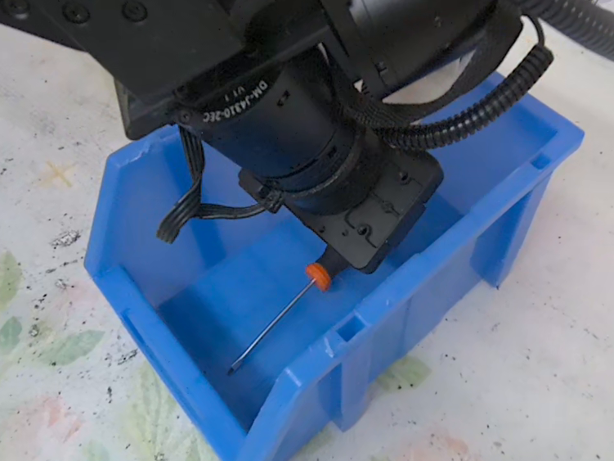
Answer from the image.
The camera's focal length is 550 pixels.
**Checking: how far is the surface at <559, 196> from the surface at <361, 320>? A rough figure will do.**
0.25 meters.

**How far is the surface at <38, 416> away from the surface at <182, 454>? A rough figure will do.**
0.09 meters.

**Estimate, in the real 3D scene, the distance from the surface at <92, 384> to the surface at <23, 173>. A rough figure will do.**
0.18 meters.

